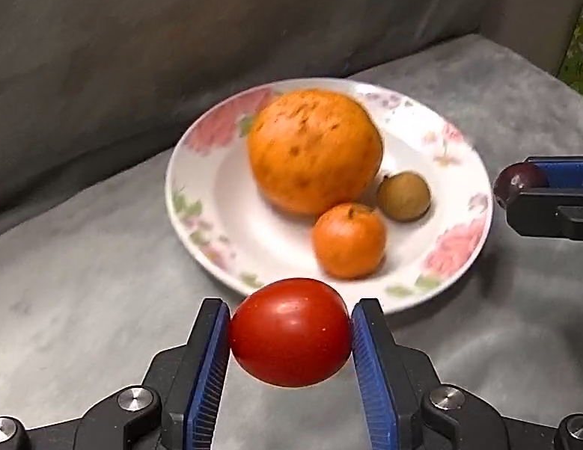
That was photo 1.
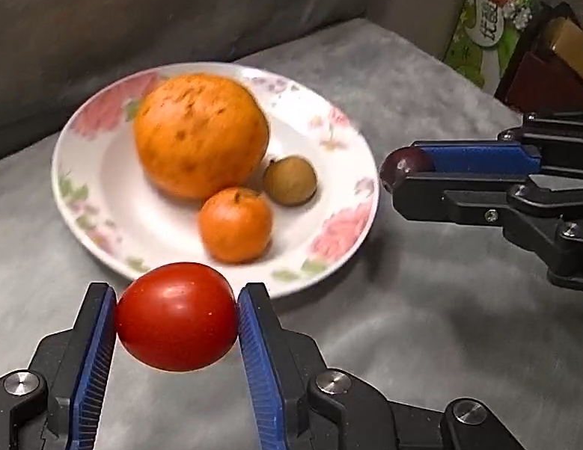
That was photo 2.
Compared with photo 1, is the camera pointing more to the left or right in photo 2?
right
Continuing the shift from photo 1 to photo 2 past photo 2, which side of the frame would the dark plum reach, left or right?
left
